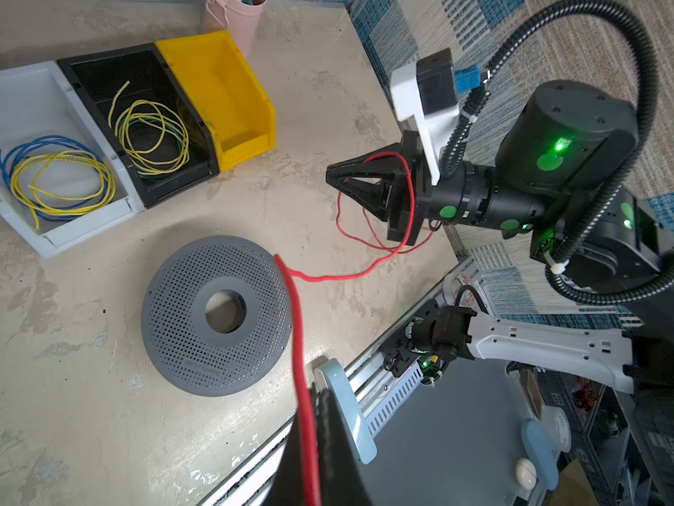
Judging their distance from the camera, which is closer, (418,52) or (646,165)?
(646,165)

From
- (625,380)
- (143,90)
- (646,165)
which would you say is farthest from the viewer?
(646,165)

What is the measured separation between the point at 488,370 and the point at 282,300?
2.008ft

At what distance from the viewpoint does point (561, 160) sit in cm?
22.1

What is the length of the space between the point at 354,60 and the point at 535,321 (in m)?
0.788

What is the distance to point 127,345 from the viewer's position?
1.208 feet

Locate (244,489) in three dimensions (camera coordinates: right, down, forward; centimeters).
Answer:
(-13.7, 32.3, 41.7)

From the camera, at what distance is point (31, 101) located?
0.319m

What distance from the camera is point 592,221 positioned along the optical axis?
0.761 feet

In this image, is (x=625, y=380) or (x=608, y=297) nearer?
(x=608, y=297)

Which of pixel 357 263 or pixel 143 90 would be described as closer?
pixel 143 90

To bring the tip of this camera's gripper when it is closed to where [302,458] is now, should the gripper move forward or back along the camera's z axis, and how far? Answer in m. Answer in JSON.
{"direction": "back", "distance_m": 0.030}

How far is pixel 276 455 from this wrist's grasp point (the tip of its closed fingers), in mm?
441

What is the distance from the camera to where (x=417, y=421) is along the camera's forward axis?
606 mm

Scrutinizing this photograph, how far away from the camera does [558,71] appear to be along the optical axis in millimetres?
546

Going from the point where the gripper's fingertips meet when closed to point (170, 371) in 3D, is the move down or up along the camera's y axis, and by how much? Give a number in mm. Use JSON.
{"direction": "down", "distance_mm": 86}

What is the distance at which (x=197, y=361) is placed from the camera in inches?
13.89

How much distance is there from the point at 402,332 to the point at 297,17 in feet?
2.333

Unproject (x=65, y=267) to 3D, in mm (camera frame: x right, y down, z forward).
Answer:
(-353, 18, 346)

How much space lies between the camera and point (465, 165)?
10.83 inches

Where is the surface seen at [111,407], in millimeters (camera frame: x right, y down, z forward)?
(-289, 185, 350)

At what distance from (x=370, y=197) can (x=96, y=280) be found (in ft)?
1.225

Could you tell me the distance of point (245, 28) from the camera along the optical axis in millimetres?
473

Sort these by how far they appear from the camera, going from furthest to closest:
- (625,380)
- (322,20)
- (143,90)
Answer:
1. (322,20)
2. (143,90)
3. (625,380)

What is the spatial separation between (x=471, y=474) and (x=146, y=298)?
0.739 meters

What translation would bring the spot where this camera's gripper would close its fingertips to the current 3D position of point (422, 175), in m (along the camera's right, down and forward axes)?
(0.085, -0.116, 0.172)

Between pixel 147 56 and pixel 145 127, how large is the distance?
9.2 centimetres
